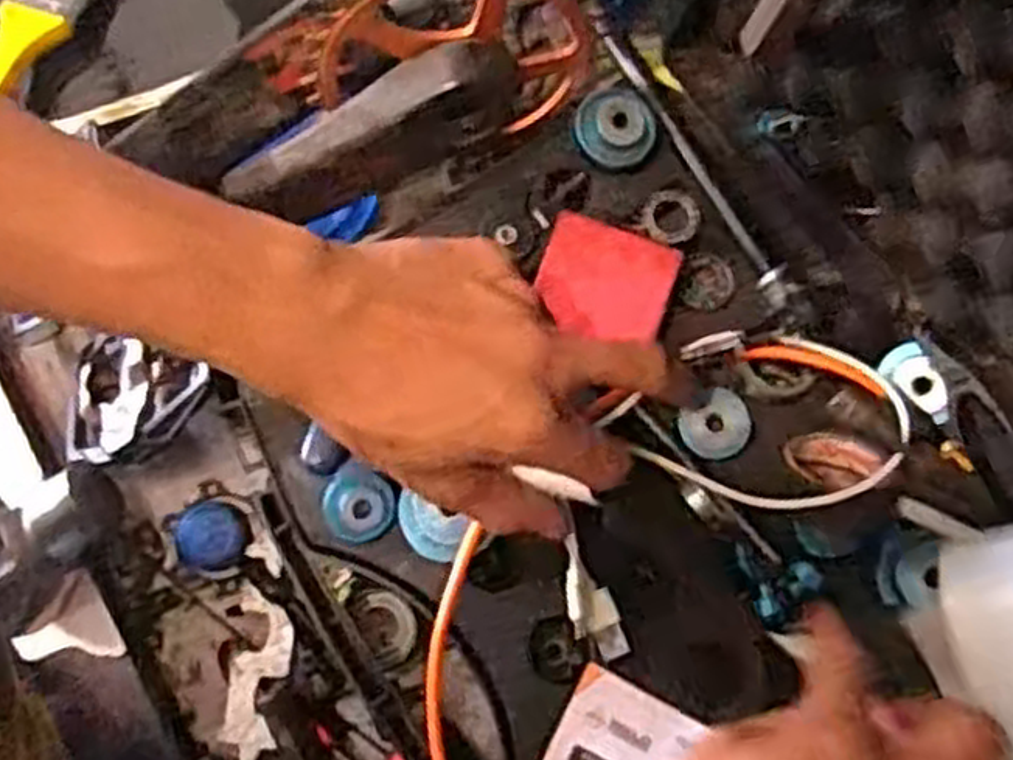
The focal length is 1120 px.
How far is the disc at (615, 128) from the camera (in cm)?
50.6
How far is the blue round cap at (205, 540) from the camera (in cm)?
50.8
